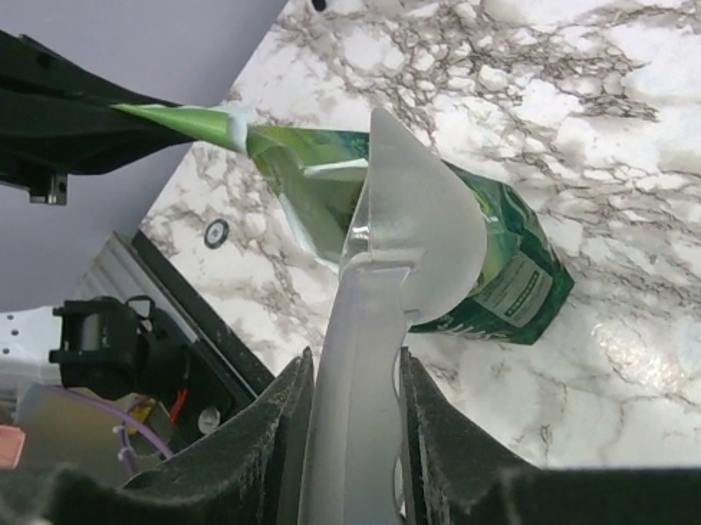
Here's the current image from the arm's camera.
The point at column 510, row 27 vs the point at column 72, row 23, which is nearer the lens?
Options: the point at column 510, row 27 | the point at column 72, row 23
the point at column 510, row 27
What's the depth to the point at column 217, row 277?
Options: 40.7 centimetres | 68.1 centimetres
68.1 centimetres
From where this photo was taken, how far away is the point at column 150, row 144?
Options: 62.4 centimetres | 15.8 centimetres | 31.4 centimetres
31.4 centimetres
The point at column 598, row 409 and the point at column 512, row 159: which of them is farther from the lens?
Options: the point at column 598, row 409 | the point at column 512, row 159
the point at column 512, row 159
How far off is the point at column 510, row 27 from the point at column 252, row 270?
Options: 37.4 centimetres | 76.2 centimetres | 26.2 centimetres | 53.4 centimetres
37.4 centimetres
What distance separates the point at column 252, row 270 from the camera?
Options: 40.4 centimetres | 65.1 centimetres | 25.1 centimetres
65.1 centimetres
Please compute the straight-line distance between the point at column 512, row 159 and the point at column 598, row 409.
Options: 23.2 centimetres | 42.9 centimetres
23.2 centimetres
